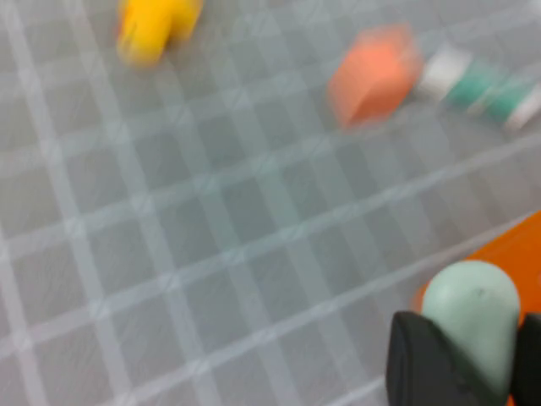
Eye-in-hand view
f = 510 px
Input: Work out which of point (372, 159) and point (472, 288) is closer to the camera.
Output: point (472, 288)
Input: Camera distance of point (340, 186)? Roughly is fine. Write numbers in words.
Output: thirteen inches
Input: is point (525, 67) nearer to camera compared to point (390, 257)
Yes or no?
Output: no
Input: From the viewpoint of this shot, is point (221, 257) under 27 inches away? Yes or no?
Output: yes
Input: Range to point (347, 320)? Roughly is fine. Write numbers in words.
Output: twelve inches
